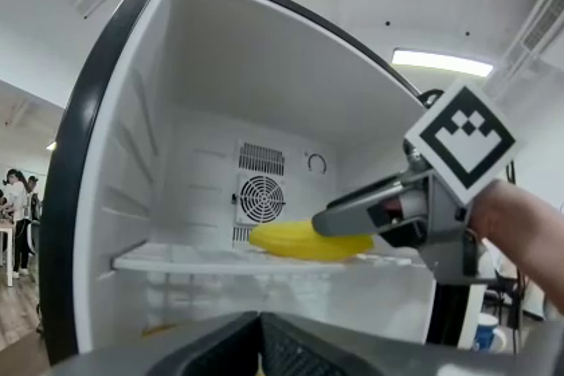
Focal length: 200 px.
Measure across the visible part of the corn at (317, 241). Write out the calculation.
Actual span ≈ 15.5 cm
Opposite edges: (250, 234), (372, 247)
Apparent span = sqrt((372 - 250)^2 + (247 - 234)^2) = 123 px
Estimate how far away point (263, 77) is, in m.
0.241
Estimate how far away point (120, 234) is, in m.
0.135
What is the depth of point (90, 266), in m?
0.090
